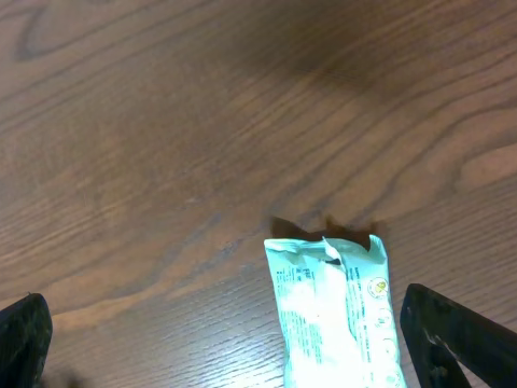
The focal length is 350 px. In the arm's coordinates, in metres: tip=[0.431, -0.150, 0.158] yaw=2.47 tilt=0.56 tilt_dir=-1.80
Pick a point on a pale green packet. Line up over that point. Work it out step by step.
Pale green packet: at (330, 276)
Spot straight below the gripper: (275, 260)
Gap right in the picture ~ 0.035 m
Gap up in the picture ~ -0.008 m
Picture right, in the arm's axes = (cos(yaw), sin(yaw)) = (cos(2.47), sin(2.47)) = (-0.783, 0.622)
Picture up, in the arm's axes = (-sin(yaw), cos(yaw)) = (-0.622, -0.783)
Move = gap right * picture right + gap up * picture up = 0.035 * (-0.783, 0.622) + (-0.008) * (-0.622, -0.783) = (-0.022, 0.028) m
Goal = tip + move = (0.431, -0.150) + (-0.022, 0.028) = (0.409, -0.122) m
Length of the move = sqrt((-0.022)**2 + 0.028**2) = 0.036 m
Lined up before the move (within 0.02 m)? 0.036 >= 0.02, so no
